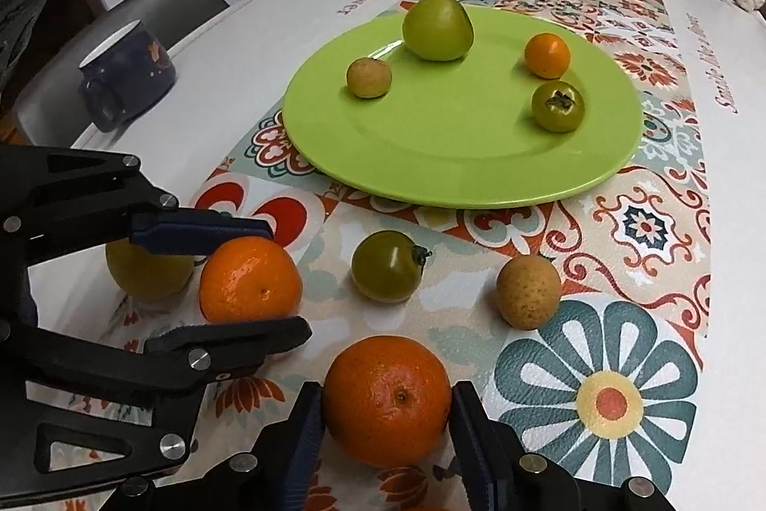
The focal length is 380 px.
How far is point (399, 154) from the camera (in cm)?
17.8
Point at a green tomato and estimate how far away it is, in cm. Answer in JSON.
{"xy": [386, 264], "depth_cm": 13.9}
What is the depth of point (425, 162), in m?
0.172
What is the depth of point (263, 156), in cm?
21.4
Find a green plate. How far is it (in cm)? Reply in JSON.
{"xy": [454, 137], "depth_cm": 18.9}
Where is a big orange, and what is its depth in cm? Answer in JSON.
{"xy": [386, 389], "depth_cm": 10.0}
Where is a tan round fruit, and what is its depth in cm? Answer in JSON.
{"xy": [529, 284], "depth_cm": 12.6}
